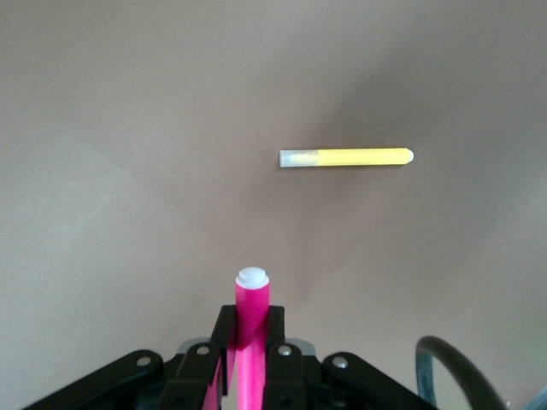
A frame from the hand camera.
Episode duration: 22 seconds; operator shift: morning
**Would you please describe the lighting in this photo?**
The lighting is soft and rather dim, with faint, blurry shadows on the pale surface.

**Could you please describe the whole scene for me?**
A black gripper at the bottom of the view is holding a bright pink, marker-like stick with a white tip. Beyond it, a yellow stick with a pale end lies on a plain greyish surface. A dark curved cable or tube is visible at the lower right.

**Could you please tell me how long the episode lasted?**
The episode lasted 22 seconds.

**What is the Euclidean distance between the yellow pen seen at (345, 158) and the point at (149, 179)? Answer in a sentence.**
A string stretched from the yellow pen seen at (345, 158) to the point at (149, 179) would measure 7.2 in.

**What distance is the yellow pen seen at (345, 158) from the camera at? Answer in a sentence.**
From where the picture was taken, the yellow pen seen at (345, 158) is about 12.5 in away.

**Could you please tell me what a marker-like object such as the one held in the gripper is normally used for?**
A marker is normally used for writing, drawing or colouring.

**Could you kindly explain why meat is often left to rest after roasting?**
Resting lets the juices settle back through the meat, so less is lost when it is carved.

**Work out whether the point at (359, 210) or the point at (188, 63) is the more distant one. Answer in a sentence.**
For the point at (359, 210) versus the point at (188, 63), the deeper object is the point at (359, 210).

